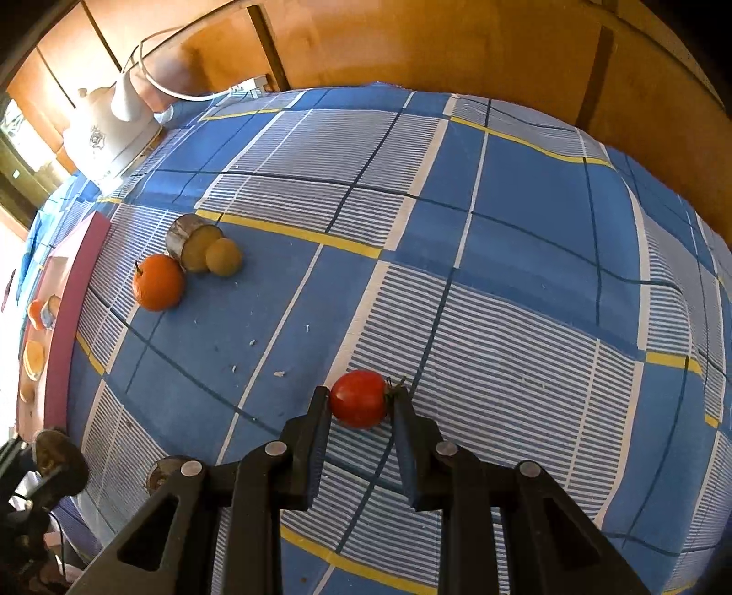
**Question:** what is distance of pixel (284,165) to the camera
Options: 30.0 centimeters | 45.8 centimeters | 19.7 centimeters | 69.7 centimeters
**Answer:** 19.7 centimeters

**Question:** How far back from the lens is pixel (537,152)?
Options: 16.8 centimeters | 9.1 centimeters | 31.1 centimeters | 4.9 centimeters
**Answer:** 16.8 centimeters

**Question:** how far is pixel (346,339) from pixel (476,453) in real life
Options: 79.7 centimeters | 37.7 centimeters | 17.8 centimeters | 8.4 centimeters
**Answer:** 8.4 centimeters

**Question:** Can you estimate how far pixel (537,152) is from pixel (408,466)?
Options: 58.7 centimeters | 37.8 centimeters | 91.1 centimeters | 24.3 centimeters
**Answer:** 24.3 centimeters

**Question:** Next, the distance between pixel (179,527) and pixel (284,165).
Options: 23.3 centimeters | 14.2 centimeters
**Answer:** 23.3 centimeters

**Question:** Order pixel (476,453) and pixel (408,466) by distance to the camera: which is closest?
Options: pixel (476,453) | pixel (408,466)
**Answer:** pixel (408,466)

